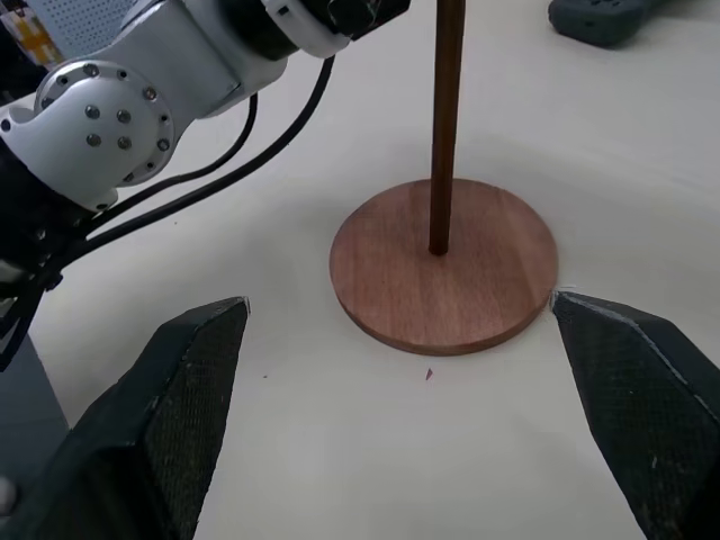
Between pixel (303, 39) and pixel (678, 383), the greater distance from the camera belongs to pixel (303, 39).
The distance from the camera to pixel (584, 313) is 9 centimetres.
Seen from the camera, pixel (404, 194) lies at a depth of 32 centimetres.
The distance between the lens and pixel (638, 515) is 7 centimetres.
Pixel (449, 125) sits 22 centimetres from the camera.
